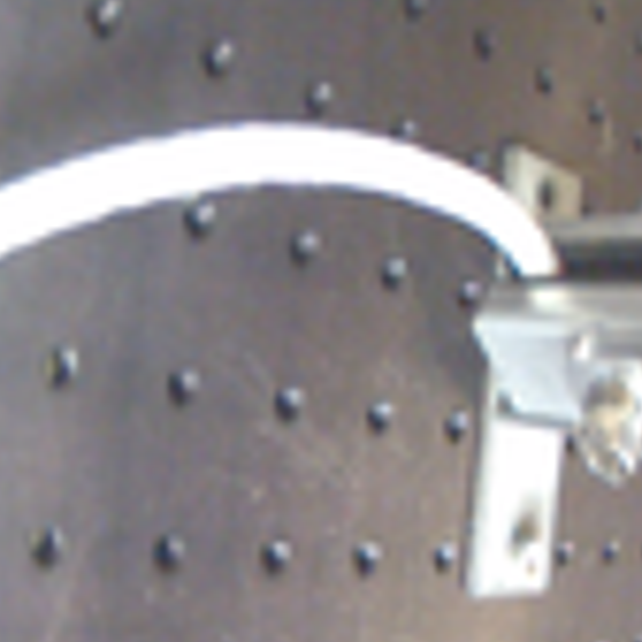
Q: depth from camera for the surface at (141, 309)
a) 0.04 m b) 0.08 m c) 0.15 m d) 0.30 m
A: c
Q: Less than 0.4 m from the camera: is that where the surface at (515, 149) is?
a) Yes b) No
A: a
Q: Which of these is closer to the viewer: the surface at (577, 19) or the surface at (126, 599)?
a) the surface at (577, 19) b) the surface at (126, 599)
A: b
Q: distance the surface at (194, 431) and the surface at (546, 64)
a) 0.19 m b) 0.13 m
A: b
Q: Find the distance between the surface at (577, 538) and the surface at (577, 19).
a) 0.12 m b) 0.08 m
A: a
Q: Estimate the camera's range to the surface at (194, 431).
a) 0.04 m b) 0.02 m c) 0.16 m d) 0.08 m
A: c
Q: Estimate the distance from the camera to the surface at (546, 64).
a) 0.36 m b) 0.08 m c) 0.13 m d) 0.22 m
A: d
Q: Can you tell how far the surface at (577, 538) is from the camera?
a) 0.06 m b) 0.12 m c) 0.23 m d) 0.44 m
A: c
